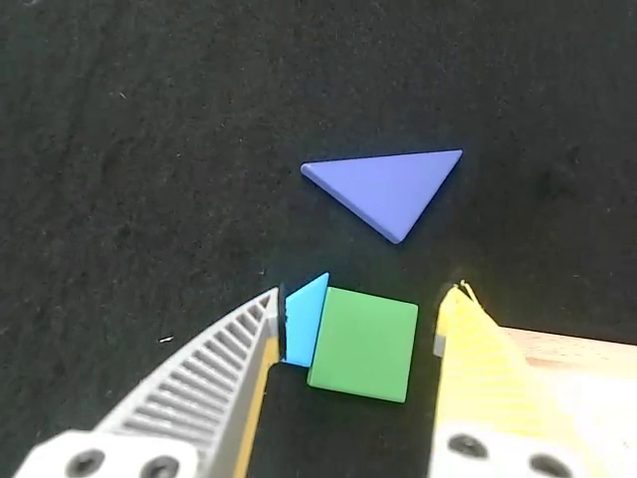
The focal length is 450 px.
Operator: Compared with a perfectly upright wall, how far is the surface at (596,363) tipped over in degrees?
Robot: 89 deg
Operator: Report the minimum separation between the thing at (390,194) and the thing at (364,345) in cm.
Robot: 2.1 cm
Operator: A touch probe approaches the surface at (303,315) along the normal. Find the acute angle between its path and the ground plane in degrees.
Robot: 89 deg
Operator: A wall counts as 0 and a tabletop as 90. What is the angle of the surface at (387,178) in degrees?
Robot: 89 deg
